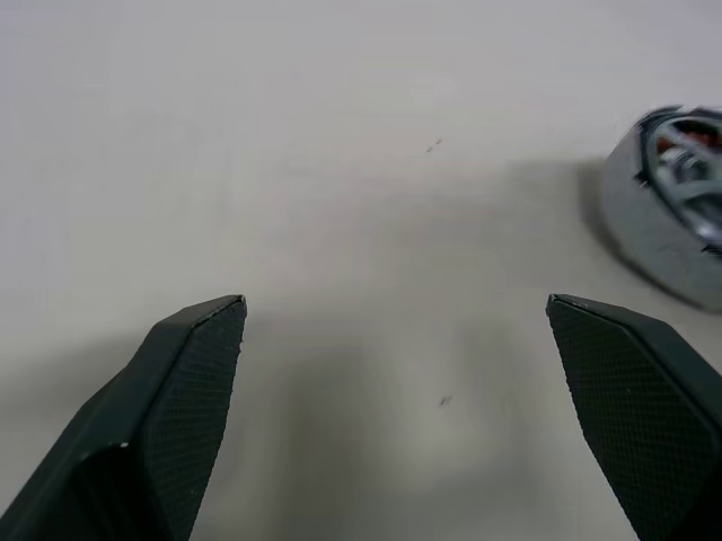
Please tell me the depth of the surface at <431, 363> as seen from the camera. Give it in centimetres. 12.9 centimetres.
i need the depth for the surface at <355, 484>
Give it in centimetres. 10.5 centimetres.
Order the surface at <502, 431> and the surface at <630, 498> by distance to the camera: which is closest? The surface at <630, 498>.
